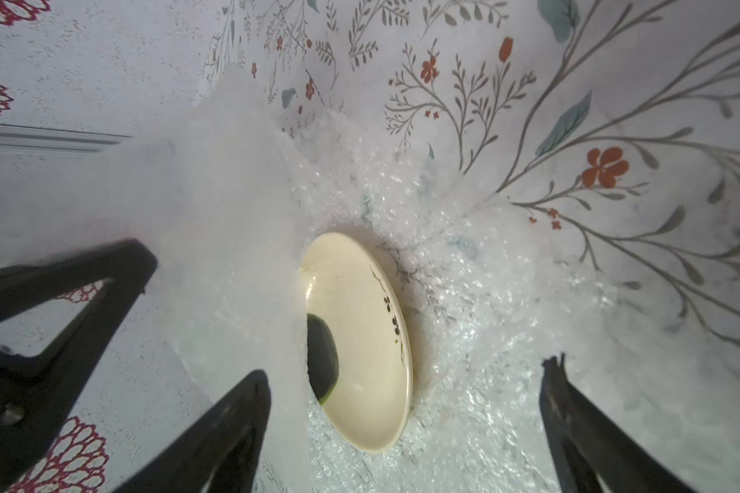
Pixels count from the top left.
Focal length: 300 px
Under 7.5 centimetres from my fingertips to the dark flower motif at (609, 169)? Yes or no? no
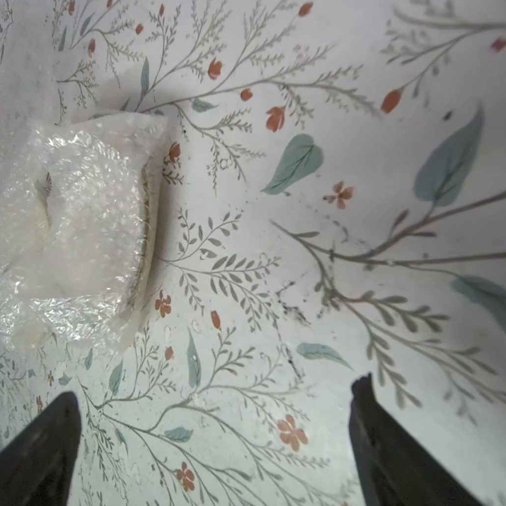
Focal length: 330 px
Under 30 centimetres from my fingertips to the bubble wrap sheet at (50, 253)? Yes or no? yes
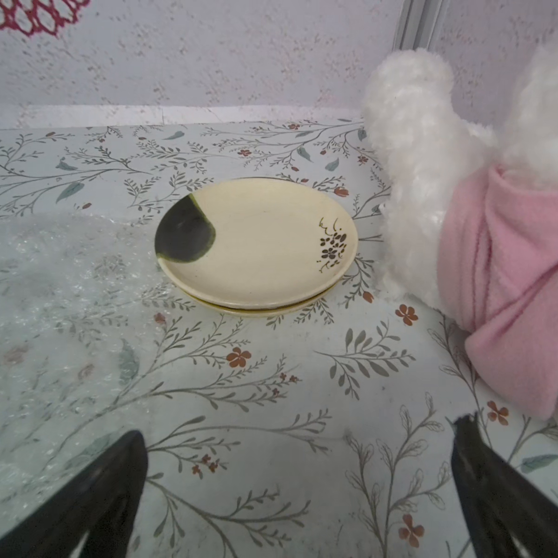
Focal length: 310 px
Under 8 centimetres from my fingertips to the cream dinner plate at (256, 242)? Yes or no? no
